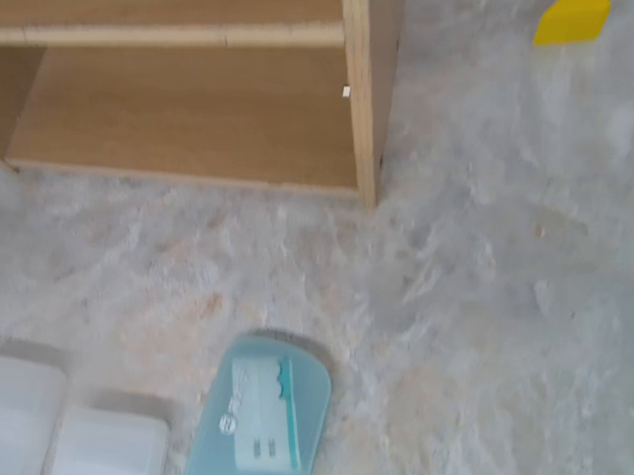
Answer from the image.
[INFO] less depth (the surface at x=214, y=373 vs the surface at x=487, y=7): The surface at x=214, y=373.
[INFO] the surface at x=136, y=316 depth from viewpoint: 40.3 cm.
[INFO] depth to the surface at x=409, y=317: 37.9 cm.
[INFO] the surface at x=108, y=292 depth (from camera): 41.3 cm.
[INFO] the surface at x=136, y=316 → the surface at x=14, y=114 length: 21.2 cm.
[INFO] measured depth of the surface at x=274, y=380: 37.0 cm.
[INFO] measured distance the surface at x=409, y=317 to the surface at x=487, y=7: 24.8 cm.
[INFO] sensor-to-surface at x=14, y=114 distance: 45.0 cm.
